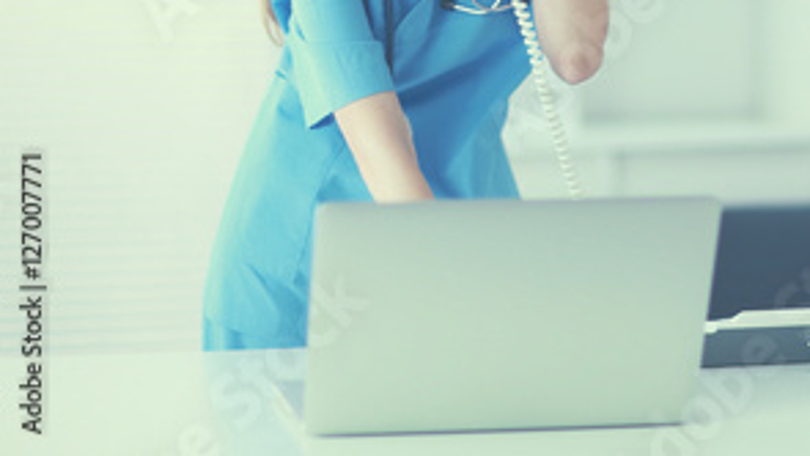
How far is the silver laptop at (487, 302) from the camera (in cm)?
249.6
